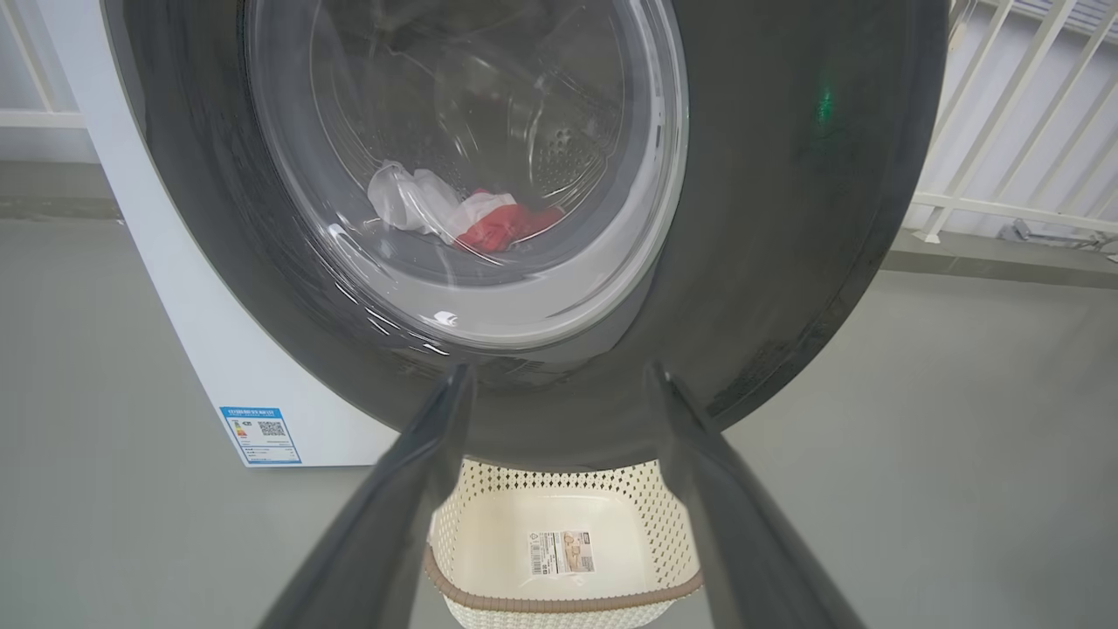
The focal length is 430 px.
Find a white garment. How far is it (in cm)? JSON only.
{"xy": [417, 206], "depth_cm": 45.7}
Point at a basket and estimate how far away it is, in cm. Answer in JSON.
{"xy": [526, 525], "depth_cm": 56.8}
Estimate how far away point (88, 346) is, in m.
0.74
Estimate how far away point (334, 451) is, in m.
0.56
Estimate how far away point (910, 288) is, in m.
1.35
